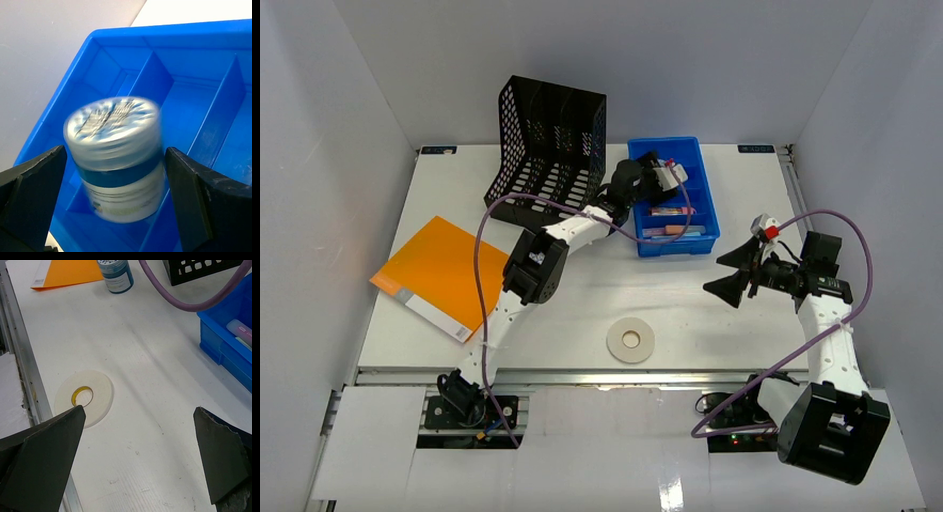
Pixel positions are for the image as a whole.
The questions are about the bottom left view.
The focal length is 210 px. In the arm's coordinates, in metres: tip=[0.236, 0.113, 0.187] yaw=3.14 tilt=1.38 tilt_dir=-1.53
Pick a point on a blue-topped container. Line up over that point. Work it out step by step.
Blue-topped container: pixel (115, 273)
Going straight down, the gripper lands at: (165, 455)
Offset right in the image ≈ -0.089 m
Offset up in the image ≈ 0.364 m
Image right, in the arm's axes = (cos(yaw), sin(yaw)) = (cos(3.14), sin(3.14)) = (-1.000, 0.002)
Image up, in the arm's axes = (-sin(yaw), cos(yaw)) = (-0.002, -1.000)
Move = offset right × image right + offset up × image up = -0.089 × (-1.000, 0.002) + 0.364 × (-0.002, -1.000) = (0.088, -0.364) m
Goal = tip + move = (0.236, 0.113) + (0.088, -0.364) = (0.324, -0.251) m
Distance to move = √(0.088² + (-0.364)²) = 0.374 m
Already lined up (within 0.02 m)? 0.374 ≥ 0.02, so no
